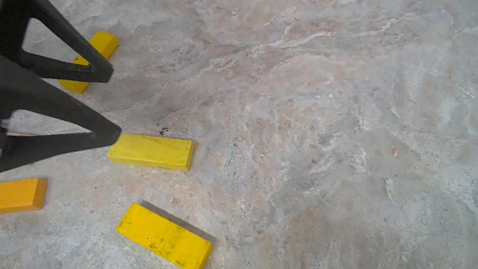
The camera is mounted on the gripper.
What's the depth of the orange block at <20, 195> in this frame?
Options: 59.0 centimetres | 31.1 centimetres
31.1 centimetres
How much length does the yellow block at <183, 248> have?
Options: 36.6 centimetres | 9.3 centimetres | 18.4 centimetres
9.3 centimetres
